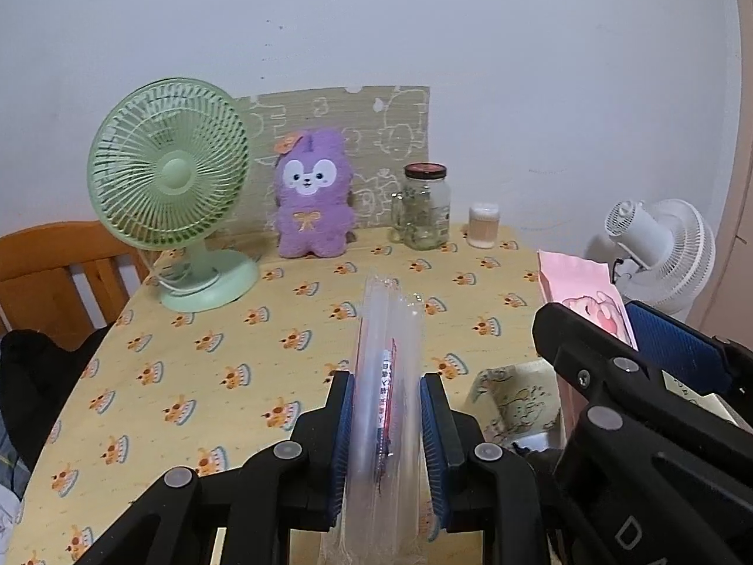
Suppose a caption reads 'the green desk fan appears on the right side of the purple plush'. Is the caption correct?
no
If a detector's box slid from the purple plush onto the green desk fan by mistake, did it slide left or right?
left
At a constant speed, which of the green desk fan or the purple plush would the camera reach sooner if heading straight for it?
the green desk fan
